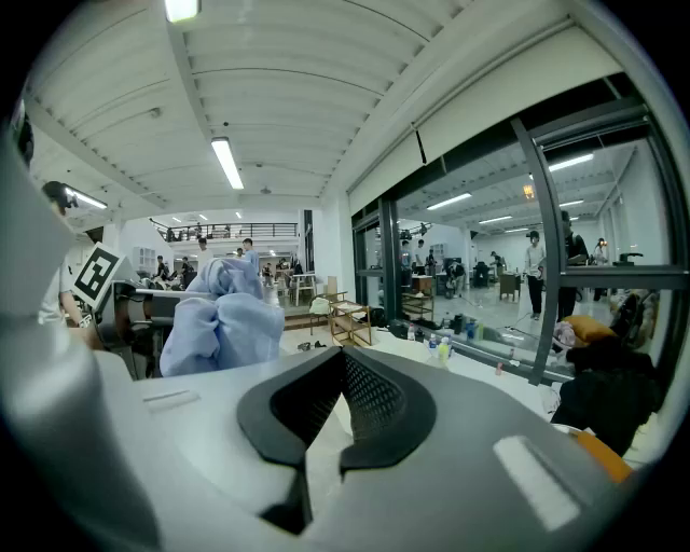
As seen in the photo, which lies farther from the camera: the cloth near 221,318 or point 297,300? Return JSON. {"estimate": "point 297,300"}
